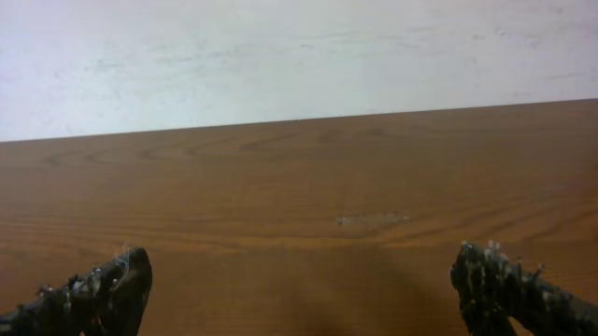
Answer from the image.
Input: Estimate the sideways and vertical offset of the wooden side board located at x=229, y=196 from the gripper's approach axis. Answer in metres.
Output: 0.094 m to the left, then 0.140 m down.
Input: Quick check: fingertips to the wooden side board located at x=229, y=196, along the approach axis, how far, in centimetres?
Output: Around 29.1 cm.
